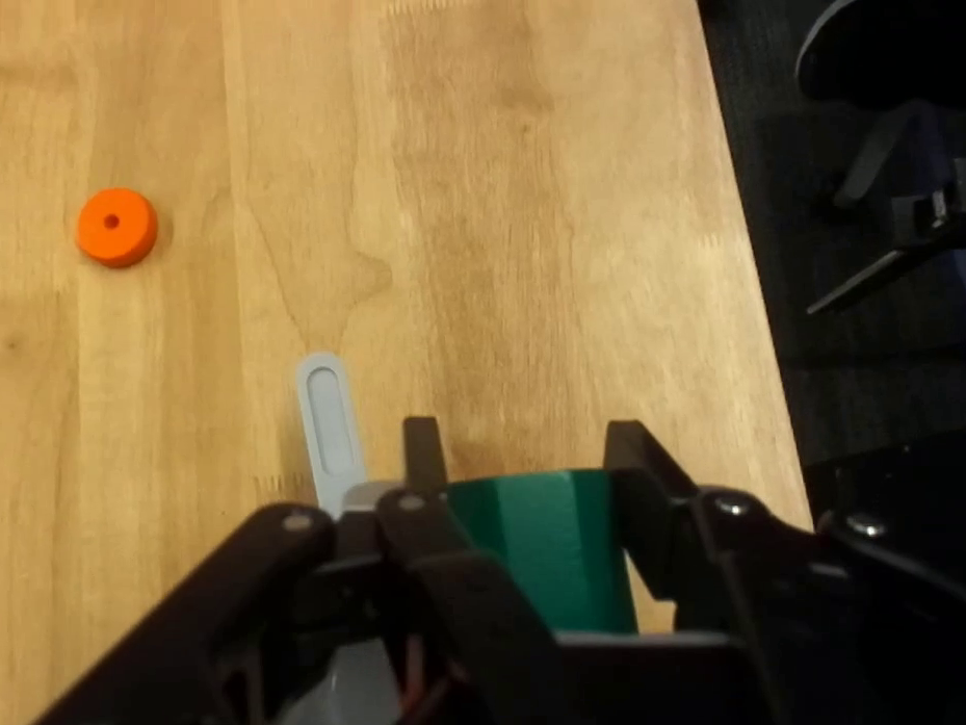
[request] For this image, determine the depth of the orange disc at <118, 226>. Reply in plain English.
[reply] Along the camera's viewing axis, the orange disc at <118, 226> is 0.357 meters out.
[request] teleop here, will the orange disc at <118, 226> fit between the pads at 0.02 meters open?
[reply] Nope.
[request] Q: distance between the green block at <547, 542> and the orange disc at <118, 226>? Reply in plain English.
[reply] distance from the green block at <547, 542> to the orange disc at <118, 226> is roughly 0.279 meters
